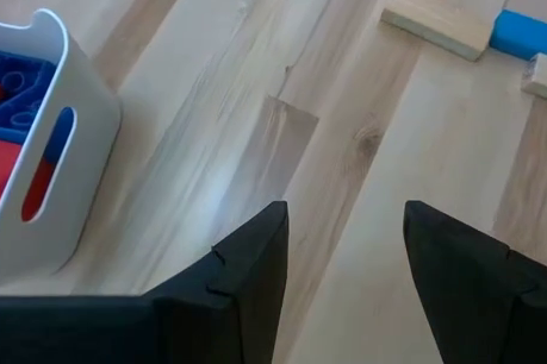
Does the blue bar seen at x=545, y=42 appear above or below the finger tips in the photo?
The blue bar seen at x=545, y=42 appears above the finger tips in the photo.
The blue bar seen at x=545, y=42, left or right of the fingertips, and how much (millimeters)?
About 153 mm to the right, I think.
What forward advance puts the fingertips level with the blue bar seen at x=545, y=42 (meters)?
Around 0.181 m forward.
